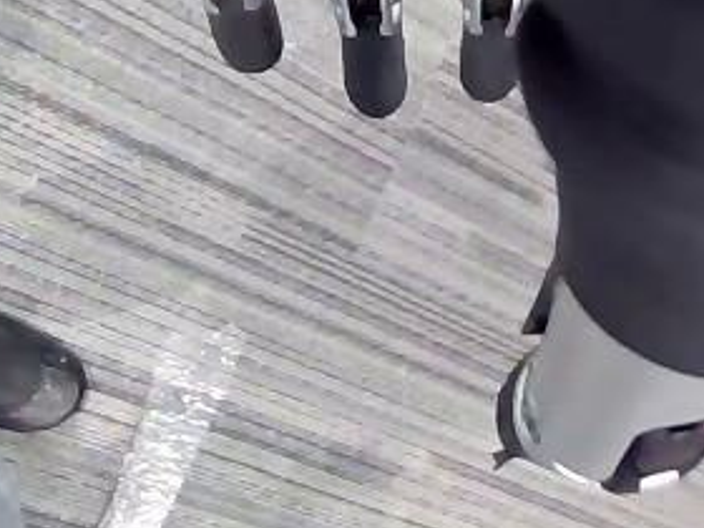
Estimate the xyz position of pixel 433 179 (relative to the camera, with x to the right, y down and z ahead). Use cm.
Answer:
(7.2, -7.4, 65.6)

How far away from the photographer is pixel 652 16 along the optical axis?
0.201ft

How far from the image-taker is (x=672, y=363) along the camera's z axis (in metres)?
0.094

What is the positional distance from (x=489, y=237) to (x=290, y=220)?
0.177 metres

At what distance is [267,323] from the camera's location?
62.8cm

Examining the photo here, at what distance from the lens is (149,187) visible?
1.971 ft

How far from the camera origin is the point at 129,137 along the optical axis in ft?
1.956

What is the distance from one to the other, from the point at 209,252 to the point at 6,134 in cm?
16.2

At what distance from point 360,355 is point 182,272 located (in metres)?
0.158

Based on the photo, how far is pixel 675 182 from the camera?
0.072 metres

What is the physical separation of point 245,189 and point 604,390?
0.532 m

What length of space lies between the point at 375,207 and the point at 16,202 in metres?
0.263

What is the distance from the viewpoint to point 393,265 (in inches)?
25.62

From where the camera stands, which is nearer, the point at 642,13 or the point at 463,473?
the point at 642,13

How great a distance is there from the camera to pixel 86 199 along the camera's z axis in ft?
1.939

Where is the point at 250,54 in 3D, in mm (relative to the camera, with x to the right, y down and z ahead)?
(-24, -51, 187)

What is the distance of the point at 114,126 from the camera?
59.3 cm

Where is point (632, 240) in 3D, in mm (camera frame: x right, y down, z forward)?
(32, -3, 83)

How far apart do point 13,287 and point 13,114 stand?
123 millimetres
